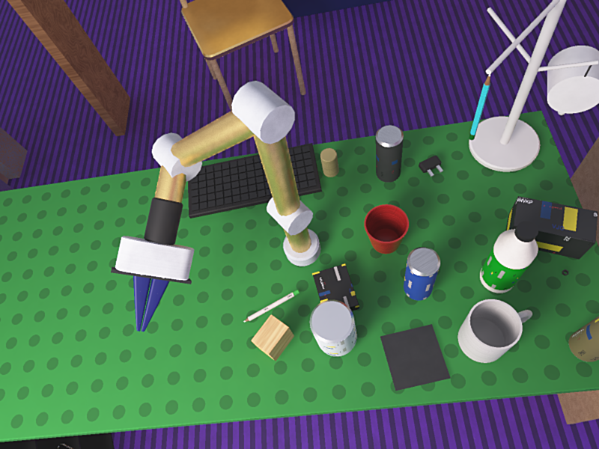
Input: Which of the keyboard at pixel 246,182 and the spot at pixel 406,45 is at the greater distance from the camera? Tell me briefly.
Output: Probably the spot at pixel 406,45.
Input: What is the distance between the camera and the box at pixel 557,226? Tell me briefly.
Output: 80.1 cm, roughly.
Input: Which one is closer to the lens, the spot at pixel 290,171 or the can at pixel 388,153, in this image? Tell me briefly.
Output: The spot at pixel 290,171.
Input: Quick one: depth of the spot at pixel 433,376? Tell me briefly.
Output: I'd estimate 78.4 cm.
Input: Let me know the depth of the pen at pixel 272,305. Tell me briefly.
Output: The pen at pixel 272,305 sits about 88.3 cm away.
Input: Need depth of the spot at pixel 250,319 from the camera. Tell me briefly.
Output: The camera is 87.9 cm from the spot at pixel 250,319.
